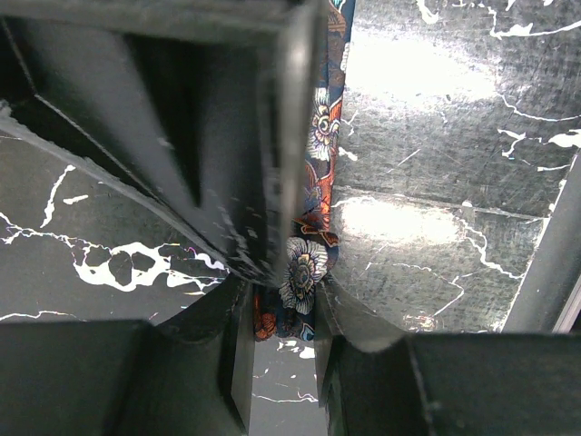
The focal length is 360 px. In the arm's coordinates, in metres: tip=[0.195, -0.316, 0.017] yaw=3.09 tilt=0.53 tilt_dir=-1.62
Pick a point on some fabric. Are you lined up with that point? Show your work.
Fabric: pixel (283, 309)
Where the gripper would land: (287, 267)
Offset right in the picture ~ -0.001 m
Offset up in the picture ~ -0.002 m
Picture right, in the arm's axes = (cos(yaw), sin(yaw)) = (cos(3.09), sin(3.09)) = (-0.999, 0.052)
Picture up, in the arm's axes = (-sin(yaw), cos(yaw)) = (-0.052, -0.999)
Move = offset right * picture right + offset up * picture up = -0.001 * (-0.999, 0.052) + (-0.002) * (-0.052, -0.999) = (0.001, 0.002) m
New position = tip + move = (0.195, -0.316) + (0.001, 0.002) = (0.196, -0.314) m
Distance to move = sqrt(0.001**2 + 0.002**2) = 0.002 m
Lined up (within 0.02 m)? 0.002 < 0.02, so yes
